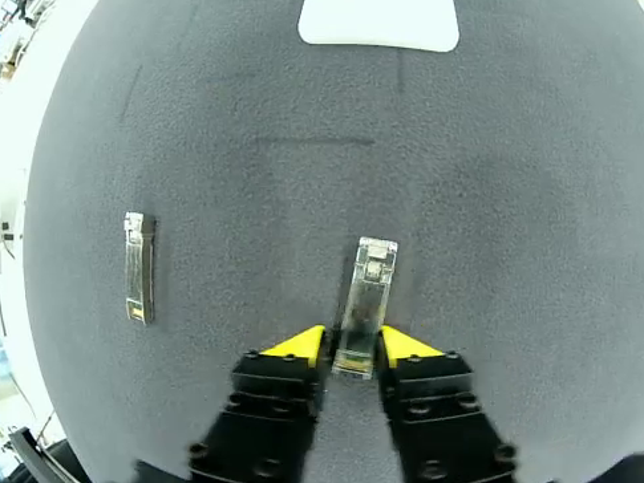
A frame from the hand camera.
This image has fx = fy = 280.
1. Depth reading at the small metal optical module near (363, 299), in cm? Number only.
10.3
2. Distance, the small metal optical module near (363, 299) to the point at (582, 203), in cm? Number only.
11.7
3. Distance of the point at (529, 169) from the lens, in cm? Number only.
9.6
4. Is the point at (162, 362) farther from the camera than the point at (582, 203), or is it the other way around?
point at (162, 362)
5. Please tell me the depth of the point at (214, 288) as seen from the camera. In cm, please. Number only.
11.8
